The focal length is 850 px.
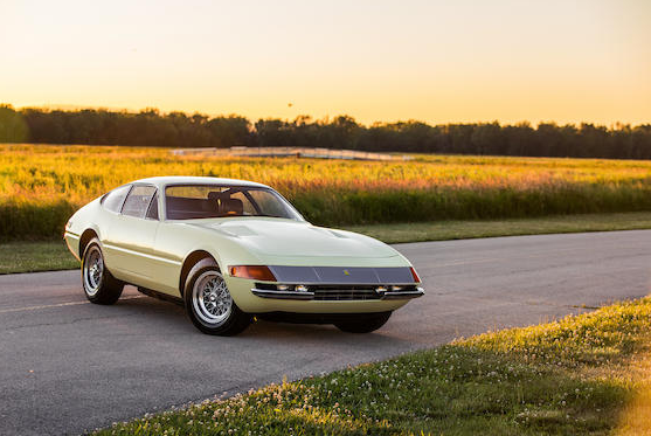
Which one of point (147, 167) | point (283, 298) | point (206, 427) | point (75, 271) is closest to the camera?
point (206, 427)

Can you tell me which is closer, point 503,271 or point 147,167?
point 503,271

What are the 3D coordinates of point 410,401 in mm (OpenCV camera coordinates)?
(586, 1260, 5853)

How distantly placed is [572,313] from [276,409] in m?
5.95

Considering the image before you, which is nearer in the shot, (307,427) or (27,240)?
(307,427)

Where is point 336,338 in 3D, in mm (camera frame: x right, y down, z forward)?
(106, 1218, 8621)

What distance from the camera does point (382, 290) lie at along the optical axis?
818 centimetres

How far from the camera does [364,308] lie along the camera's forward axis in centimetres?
814

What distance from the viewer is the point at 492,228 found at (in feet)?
86.0

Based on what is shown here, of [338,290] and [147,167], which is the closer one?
[338,290]

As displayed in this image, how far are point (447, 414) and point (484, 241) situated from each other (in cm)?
1631

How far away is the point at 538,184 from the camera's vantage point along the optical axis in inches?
1420

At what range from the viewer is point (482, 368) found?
271 inches

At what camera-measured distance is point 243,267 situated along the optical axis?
7.88 meters

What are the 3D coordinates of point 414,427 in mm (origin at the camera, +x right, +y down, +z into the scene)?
(546, 1287, 5243)

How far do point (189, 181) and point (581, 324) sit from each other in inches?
178

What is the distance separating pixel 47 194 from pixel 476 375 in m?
15.7

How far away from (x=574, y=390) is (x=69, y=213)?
15.4 m

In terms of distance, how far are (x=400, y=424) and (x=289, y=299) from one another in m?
2.68

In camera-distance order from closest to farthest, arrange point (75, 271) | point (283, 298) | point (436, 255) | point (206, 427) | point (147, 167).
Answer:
point (206, 427), point (283, 298), point (75, 271), point (436, 255), point (147, 167)

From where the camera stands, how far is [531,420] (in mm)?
5448

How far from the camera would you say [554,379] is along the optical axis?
6529mm

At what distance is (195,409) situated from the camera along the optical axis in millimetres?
5487
